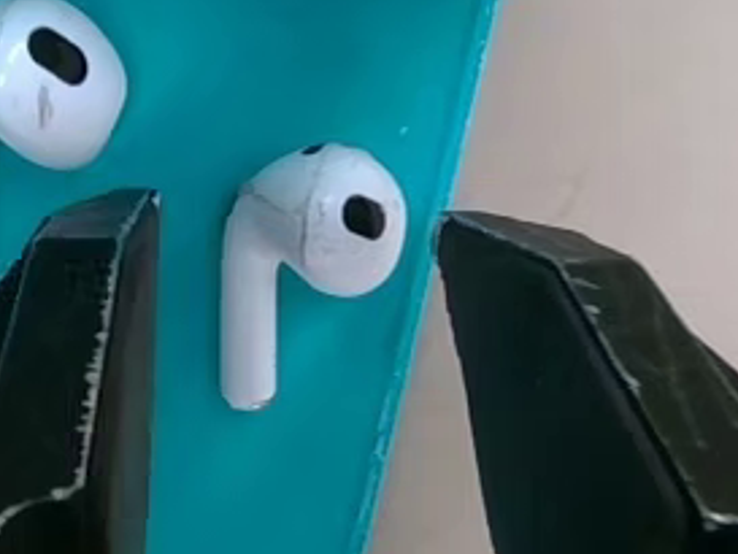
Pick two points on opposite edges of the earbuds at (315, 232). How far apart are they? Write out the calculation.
Physical size: about 2.6 cm
Opposite edges: (219, 331), (382, 165)
Size in the image = sqrt((382 - 219)^2 + (331 - 165)^2) = 233 px
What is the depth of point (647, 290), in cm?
8.0
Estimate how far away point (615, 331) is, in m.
0.07
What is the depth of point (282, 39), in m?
0.12
